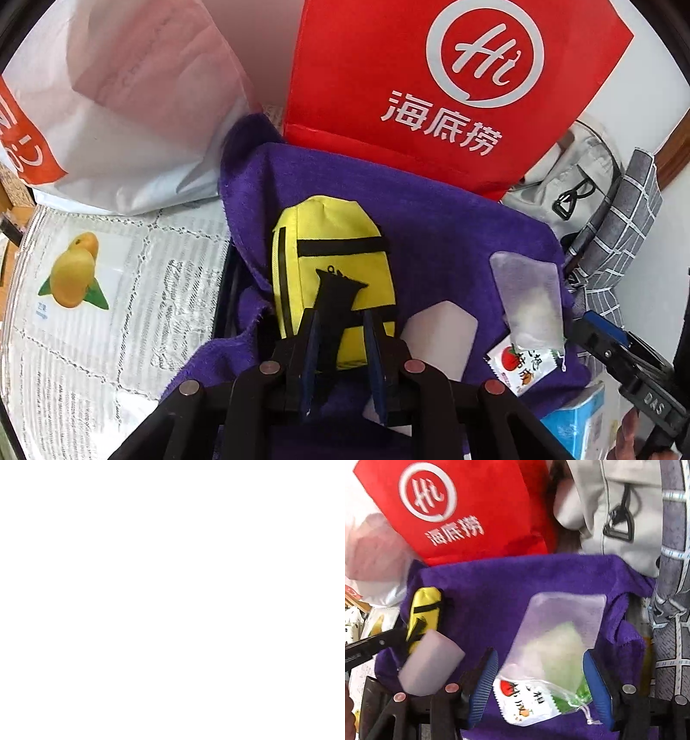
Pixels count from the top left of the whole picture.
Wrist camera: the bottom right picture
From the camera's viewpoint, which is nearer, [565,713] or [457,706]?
[457,706]

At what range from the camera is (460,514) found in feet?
0.639

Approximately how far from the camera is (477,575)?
25.8 centimetres

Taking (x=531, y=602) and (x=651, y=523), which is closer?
(x=651, y=523)

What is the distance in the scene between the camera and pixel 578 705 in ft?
0.409

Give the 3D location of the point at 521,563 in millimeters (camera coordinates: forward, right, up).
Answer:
(227, 4, 45)

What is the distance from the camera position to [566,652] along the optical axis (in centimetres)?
15.1

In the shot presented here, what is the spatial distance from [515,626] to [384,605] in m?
0.317

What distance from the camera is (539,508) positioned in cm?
19.0

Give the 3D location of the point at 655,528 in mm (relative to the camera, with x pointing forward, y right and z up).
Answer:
(132, 130, 71)

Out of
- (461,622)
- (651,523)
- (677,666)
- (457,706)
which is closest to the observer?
(457,706)

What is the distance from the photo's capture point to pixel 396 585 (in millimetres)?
304

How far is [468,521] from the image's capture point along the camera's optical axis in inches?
7.97

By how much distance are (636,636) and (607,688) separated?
8.2 cm

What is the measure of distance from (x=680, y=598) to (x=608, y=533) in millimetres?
99

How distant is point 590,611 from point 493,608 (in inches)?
5.01

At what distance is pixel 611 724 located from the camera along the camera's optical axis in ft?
0.183
